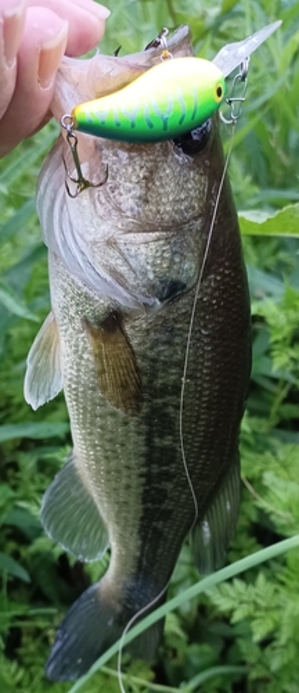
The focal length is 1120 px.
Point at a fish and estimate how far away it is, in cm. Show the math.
Location: (141, 361)
Endpoints: (136, 654), (141, 56)
Size in the image = sqrt((141 - 136)^2 + (654 - 56)^2) = 598 px
Real size ≈ 20.5 cm
Depth = focal length * real size / size in the image = 1120 * 20.5 / 598 = 38.4 cm
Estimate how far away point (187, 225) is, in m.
0.361
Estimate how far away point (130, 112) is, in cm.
31.4
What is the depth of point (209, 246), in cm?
36.6
